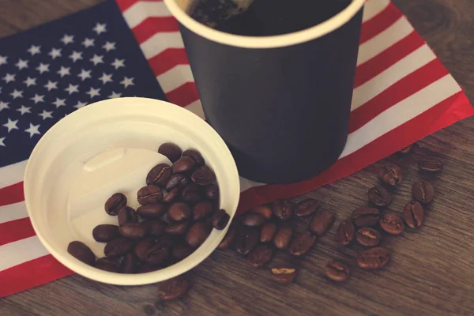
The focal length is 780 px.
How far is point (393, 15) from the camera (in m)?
0.35
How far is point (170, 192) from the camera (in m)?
0.28
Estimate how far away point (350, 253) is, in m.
0.28
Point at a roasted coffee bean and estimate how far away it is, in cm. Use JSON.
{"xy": [374, 257], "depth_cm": 27.2}
